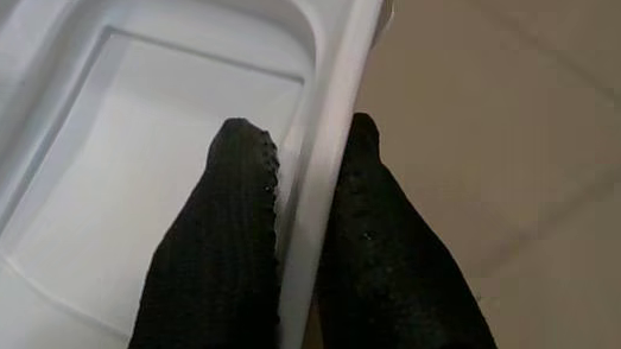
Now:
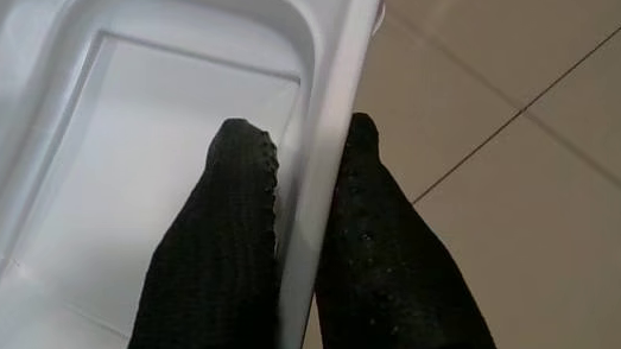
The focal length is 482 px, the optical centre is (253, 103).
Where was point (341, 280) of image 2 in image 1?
on the gripper
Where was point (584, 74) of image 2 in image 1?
out of view
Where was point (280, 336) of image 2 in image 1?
on the gripper
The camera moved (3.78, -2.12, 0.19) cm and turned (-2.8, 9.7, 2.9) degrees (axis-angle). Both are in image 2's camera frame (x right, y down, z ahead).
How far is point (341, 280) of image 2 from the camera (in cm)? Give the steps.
Match in image 1: it moves with the camera, so can't triangulate
Depth by eye: about 6.2 cm
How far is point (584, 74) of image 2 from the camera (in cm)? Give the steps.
Match in image 1: out of view, so can't triangulate
Depth by eye: about 73.7 cm
